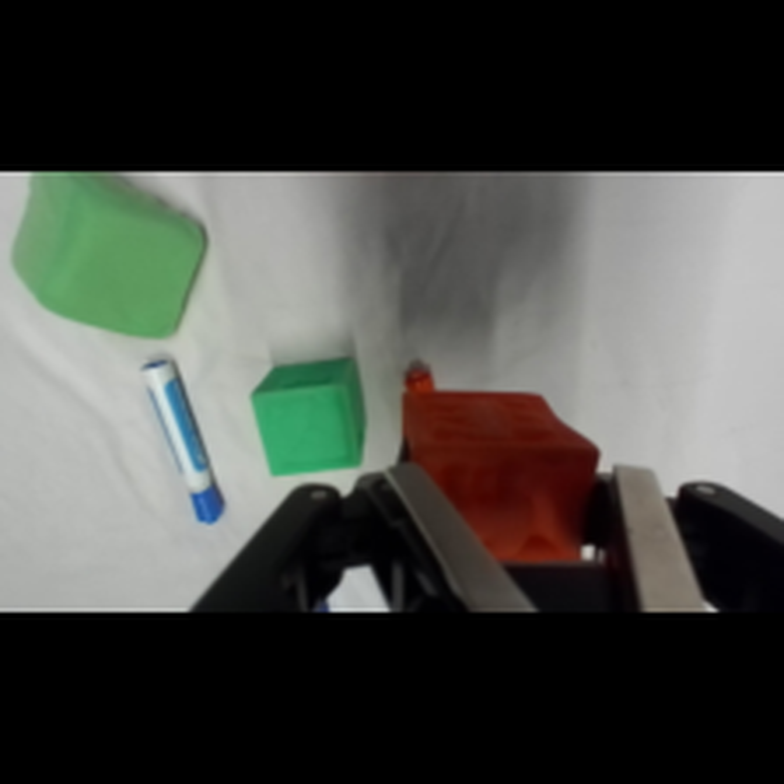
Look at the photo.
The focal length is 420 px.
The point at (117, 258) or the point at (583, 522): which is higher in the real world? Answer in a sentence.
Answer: Of the point at (117, 258) and the point at (583, 522), the point at (583, 522) is higher.
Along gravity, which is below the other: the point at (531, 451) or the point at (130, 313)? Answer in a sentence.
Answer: Of the point at (531, 451) and the point at (130, 313), the point at (130, 313) is lower.
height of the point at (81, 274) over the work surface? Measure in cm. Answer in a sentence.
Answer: The point at (81, 274) is 4 centimetres above the work surface.
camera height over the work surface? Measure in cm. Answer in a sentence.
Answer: The camera is 27 centimetres above the work surface.
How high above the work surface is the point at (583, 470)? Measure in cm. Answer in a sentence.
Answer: Relative to the work surface, the height of the point at (583, 470) is 17 centimetres.
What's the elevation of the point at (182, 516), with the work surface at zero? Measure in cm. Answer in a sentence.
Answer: Measured up from the work surface, the point at (182, 516) is at 0 centimetres.
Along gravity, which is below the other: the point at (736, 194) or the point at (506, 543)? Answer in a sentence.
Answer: The one that's lower is the point at (736, 194).
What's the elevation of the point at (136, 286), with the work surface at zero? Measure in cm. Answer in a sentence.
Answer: Relative to the work surface, the height of the point at (136, 286) is 3 centimetres.
